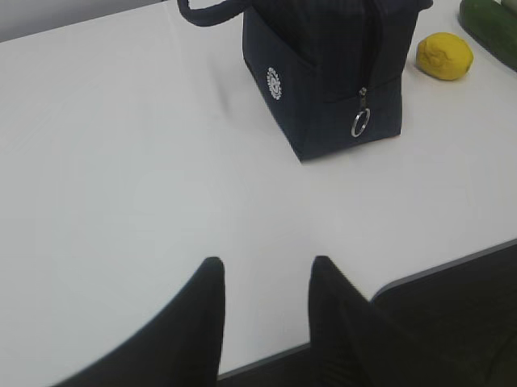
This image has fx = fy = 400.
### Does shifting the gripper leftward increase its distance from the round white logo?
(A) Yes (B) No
(A)

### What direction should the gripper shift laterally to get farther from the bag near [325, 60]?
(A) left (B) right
(A)

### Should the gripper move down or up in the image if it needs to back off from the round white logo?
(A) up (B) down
(B)

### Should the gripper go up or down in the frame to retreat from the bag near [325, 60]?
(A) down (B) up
(A)

